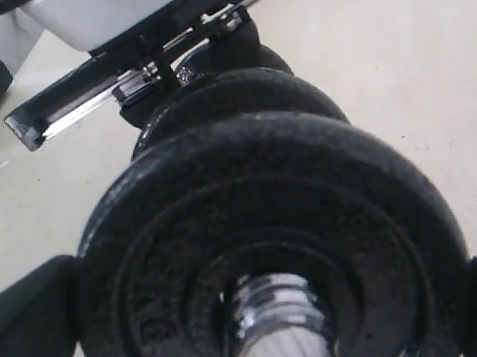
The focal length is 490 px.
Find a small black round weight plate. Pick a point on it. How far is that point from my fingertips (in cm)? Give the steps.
Where the fingertips would meet: pixel (274, 288), depth: about 12.0 cm
Small black round weight plate: pixel (303, 195), depth: about 9.3 cm
Ahead = object depth - fingertip depth = 9.3 - 12.0 = -2.7 cm
Right of the fingertips: about 0.6 cm
Down from the fingertips: about -2.5 cm
Distance = sqrt(ahead^2 + right^2 + down^2) = sqrt((-2.7)^2 + 0.6^2 + (-2.5)^2) = 3.7 cm
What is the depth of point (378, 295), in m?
0.099
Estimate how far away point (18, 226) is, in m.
0.363
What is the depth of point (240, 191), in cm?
9.2
